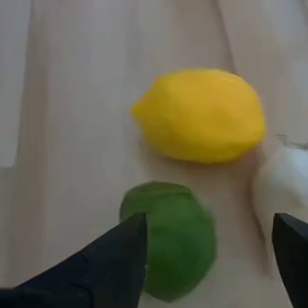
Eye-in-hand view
(1) distance left right from fingers to the dark green fruit at 173,239, in m?
Solution: 0.015 meters left
(2) lateral/vertical alignment correction for the yellow fruit at 200,114
Report lengths in m.
Solution: 0.003 meters left and 0.030 meters up
(3) How far forward along the tool axis does the dark green fruit at 173,239 sit relative to the gripper's fingertips, in m?
Solution: around 0.015 meters
(4) Robot self-check: advance 0.02 meters in gripper direction; still short of the yellow fruit at 200,114? Answer yes or no.
Solution: yes
